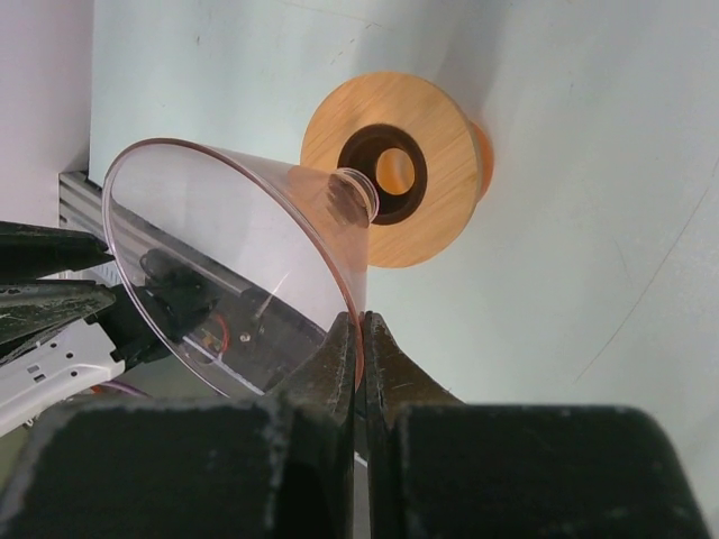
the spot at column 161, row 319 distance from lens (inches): 7.5
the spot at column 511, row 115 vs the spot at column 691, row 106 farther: spot at column 511, row 115
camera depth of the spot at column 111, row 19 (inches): 20.7
